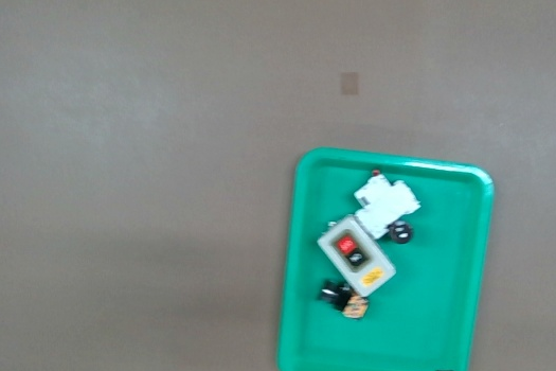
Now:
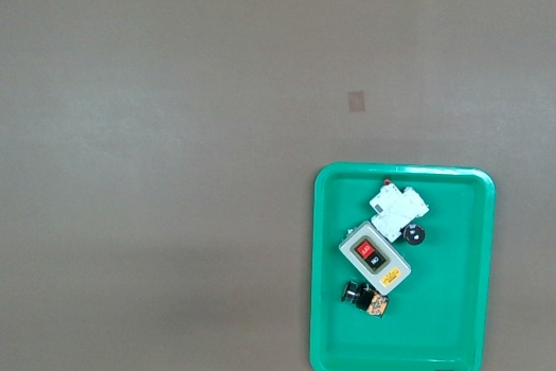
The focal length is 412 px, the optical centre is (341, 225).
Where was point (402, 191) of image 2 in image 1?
[392, 184]
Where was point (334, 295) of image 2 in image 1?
[309, 293]
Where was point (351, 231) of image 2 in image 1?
[332, 224]
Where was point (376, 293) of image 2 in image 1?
[355, 293]
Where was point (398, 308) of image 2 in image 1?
[379, 313]
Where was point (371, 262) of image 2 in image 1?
[352, 259]
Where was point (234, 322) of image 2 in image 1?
[199, 315]
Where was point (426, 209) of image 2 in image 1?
[416, 206]
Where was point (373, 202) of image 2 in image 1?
[358, 194]
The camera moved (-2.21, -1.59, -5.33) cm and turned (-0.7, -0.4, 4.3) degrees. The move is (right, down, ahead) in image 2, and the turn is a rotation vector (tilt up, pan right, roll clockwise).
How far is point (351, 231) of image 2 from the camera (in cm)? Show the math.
In image 1: (332, 224)
Lens distortion: small
Corrected for the turn = (332, 224) rotated by (0.7, 0.4, -4.3) degrees = (335, 220)
Disparity in x = 335 - 351 = -16 px
Pixels from centre = 335 - 341 = -6 px
Depth = (focal length * move right - pixels from centre * move ahead) / disparity = (412 * (-2.21) - (-6) * (-5.33)) / (-16) = (-910.52 - 31.98) / (-16) = -942.5 / (-16) = 58.9 cm
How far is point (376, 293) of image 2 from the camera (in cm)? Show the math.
In image 1: (355, 293)
Lens distortion: small
Corrected for the turn = (355, 293) rotated by (0.7, 0.4, -4.3) degrees = (363, 287)
Disparity in x = 363 - 376 = -13 px
Pixels from centre = 363 - 341 = 22 px
Depth = (focal length * move right - pixels from centre * move ahead) / disparity = (412 * (-2.21) - 22 * (-5.33)) / (-13) = (-910.52 - (-117.26)) / (-13) = -793.26 / (-13) = 61.0 cm
